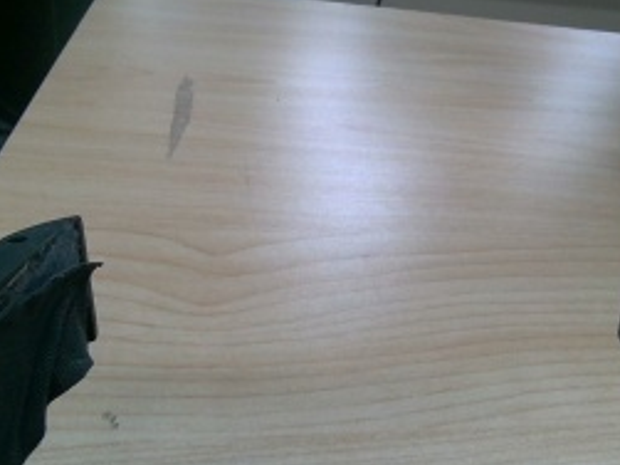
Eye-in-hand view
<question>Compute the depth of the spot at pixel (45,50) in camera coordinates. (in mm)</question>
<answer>I'd estimate 1198mm.</answer>
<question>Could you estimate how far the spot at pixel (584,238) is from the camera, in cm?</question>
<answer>It's roughly 23.9cm from the lens.</answer>
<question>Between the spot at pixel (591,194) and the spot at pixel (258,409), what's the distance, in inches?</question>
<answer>Roughly 8.3in.</answer>
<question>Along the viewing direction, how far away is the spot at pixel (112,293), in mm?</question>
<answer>It's 177mm away.</answer>
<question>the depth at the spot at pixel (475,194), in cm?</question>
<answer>I'd say 25.7cm.</answer>
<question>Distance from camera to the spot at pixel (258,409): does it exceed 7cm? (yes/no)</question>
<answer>yes</answer>
